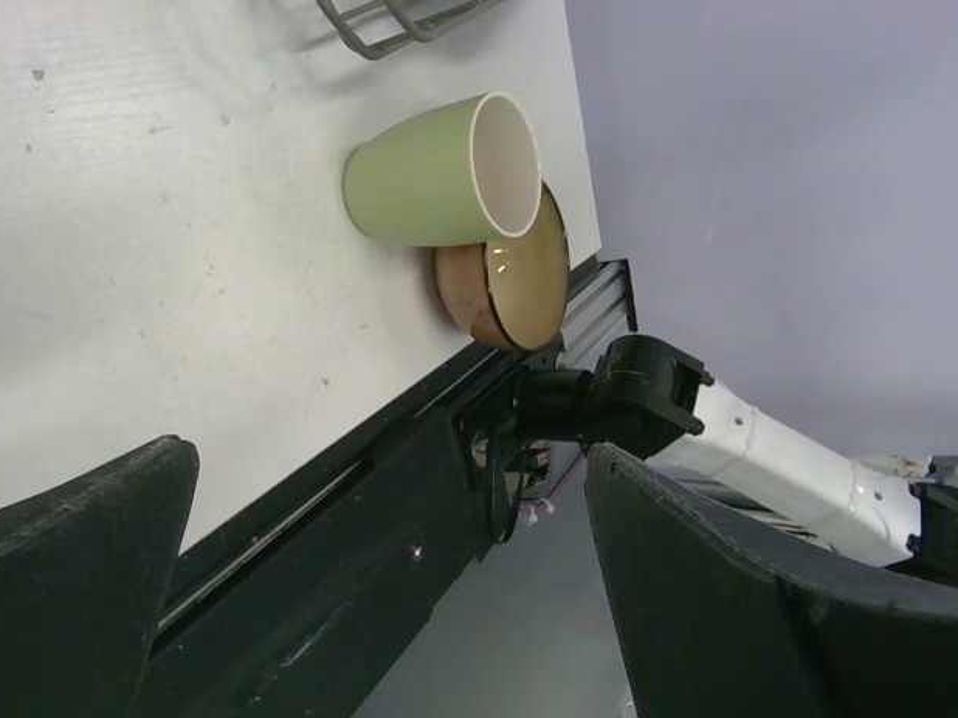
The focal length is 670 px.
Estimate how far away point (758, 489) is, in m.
0.513
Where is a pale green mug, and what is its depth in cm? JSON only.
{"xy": [444, 177], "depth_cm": 36.2}
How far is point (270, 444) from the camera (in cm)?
37.6
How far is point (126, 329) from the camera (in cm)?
30.7
